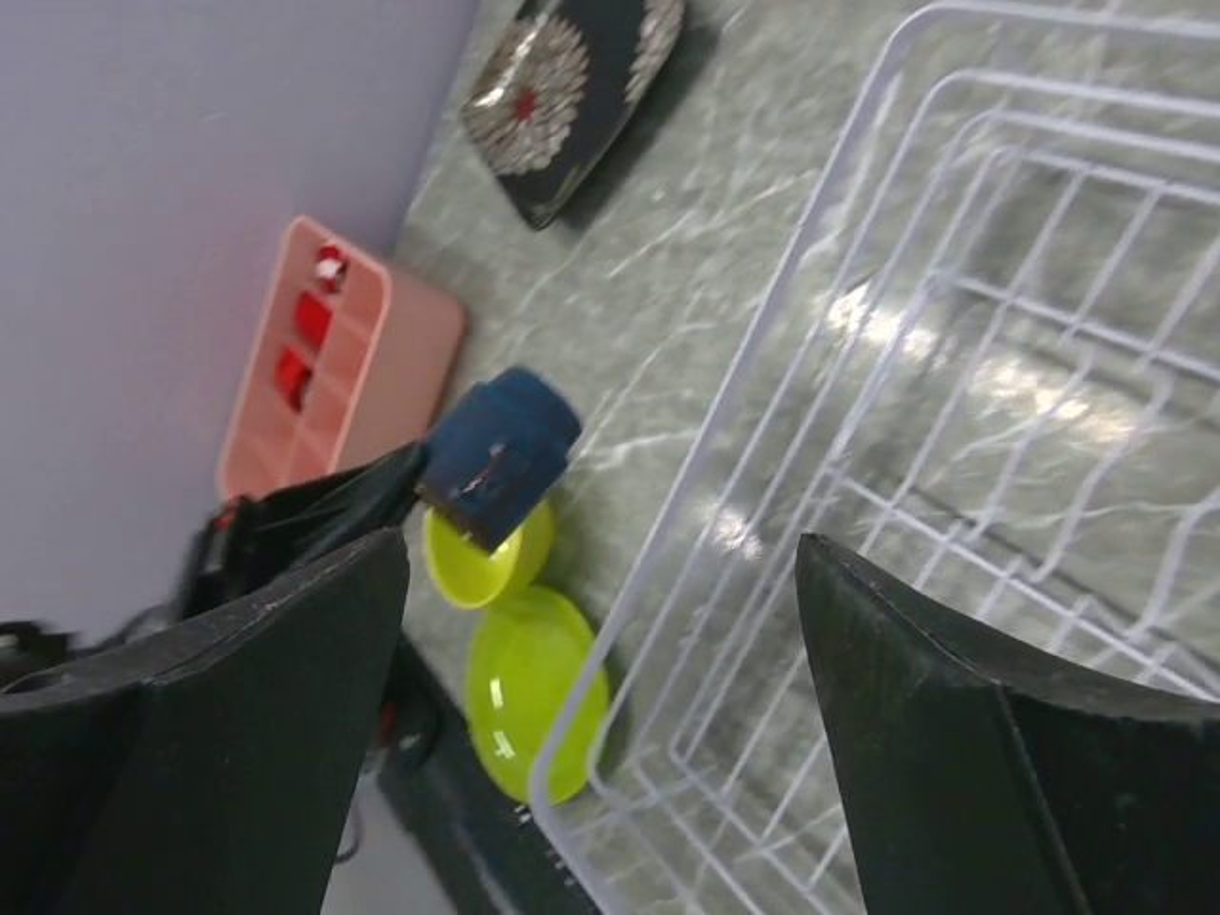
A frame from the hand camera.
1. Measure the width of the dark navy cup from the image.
The dark navy cup is approximately 79mm in width.
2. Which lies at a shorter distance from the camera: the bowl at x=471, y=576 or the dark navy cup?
Looking at the bowl at x=471, y=576 and the dark navy cup, the camera sits closer to the dark navy cup.
